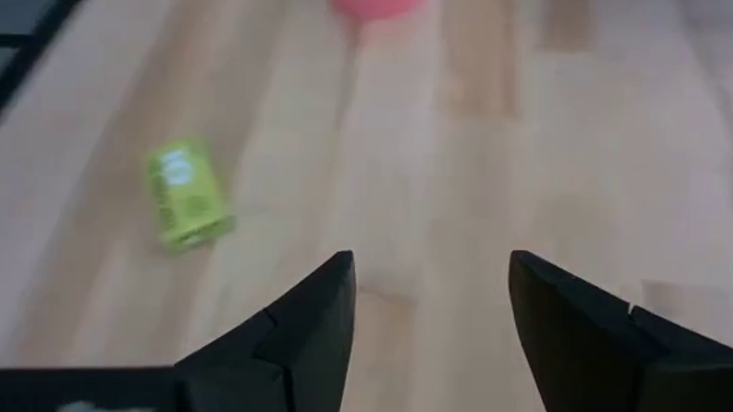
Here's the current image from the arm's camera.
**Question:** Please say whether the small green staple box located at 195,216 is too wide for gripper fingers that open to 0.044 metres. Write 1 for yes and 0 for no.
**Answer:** 0

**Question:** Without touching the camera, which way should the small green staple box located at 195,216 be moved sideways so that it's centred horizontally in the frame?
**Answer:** right

